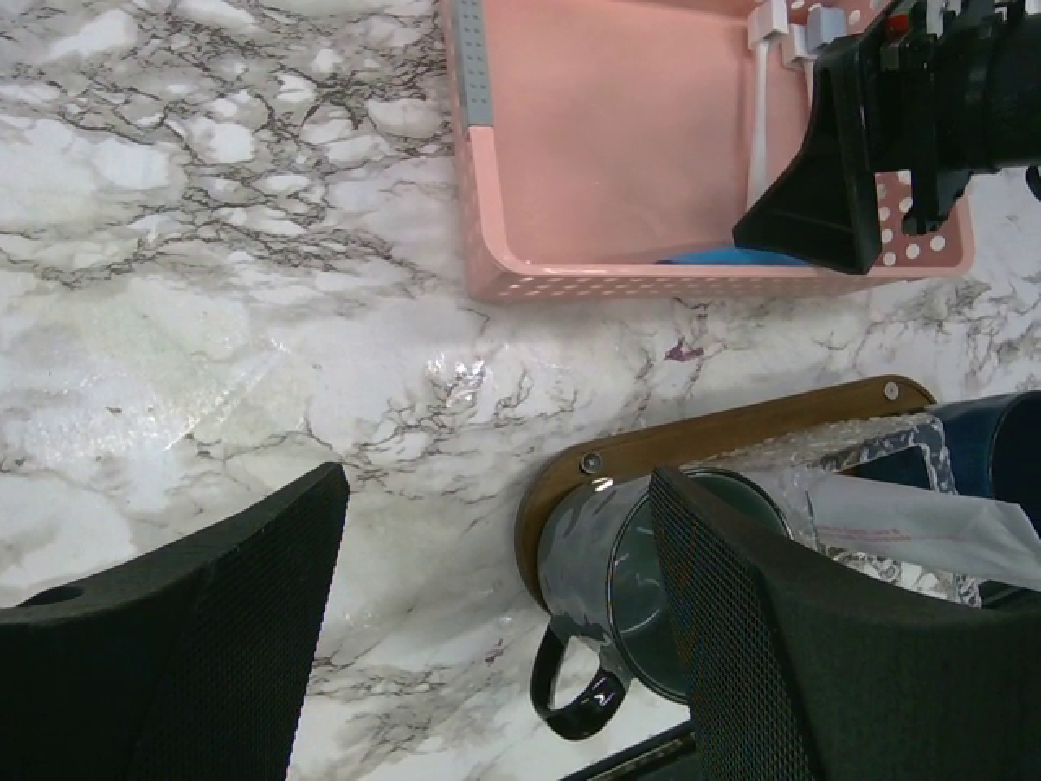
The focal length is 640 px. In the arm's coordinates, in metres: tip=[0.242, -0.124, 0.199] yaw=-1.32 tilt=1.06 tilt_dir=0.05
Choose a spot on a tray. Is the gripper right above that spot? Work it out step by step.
Tray: at (623, 456)
Going straight down, the gripper lands at: (390, 488)
Gap right in the picture ≈ 0.118 m
Gap up in the picture ≈ 0.016 m
Picture right, in the arm's axes = (cos(yaw), sin(yaw)) = (cos(-1.32), sin(-1.32)) = (0.248, -0.969)
Picture up, in the arm's axes = (-sin(yaw), cos(yaw)) = (0.969, 0.248)
Move = gap right * picture right + gap up * picture up = 0.118 * (0.248, -0.969) + 0.016 * (0.969, 0.248) = (0.045, -0.110) m
Target = tip + move = (0.242, -0.124) + (0.045, -0.110) = (0.287, -0.234) m
Distance to move = sqrt(0.045^2 + (-0.110)^2) = 0.119 m
Lined up (within 0.02 m)? 0.119 >= 0.02, so no
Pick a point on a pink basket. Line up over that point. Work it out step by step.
Pink basket: at (602, 113)
Going straight down, the gripper lands at: (390, 488)
Gap right in the picture ≈ 0.117 m
Gap up in the picture ≈ 0.224 m
Picture right, in the arm's axes = (cos(yaw), sin(yaw)) = (cos(-1.32), sin(-1.32)) = (0.248, -0.969)
Picture up, in the arm's axes = (-sin(yaw), cos(yaw)) = (0.969, 0.248)
Move = gap right * picture right + gap up * picture up = 0.117 * (0.248, -0.969) + 0.224 * (0.969, 0.248) = (0.246, -0.058) m
Target = tip + move = (0.242, -0.124) + (0.246, -0.058) = (0.488, -0.182) m
Distance to move = sqrt(0.246^2 + (-0.058)^2) = 0.253 m
Lined up to begin with (within 0.02 m)? 0.253 >= 0.02, so no
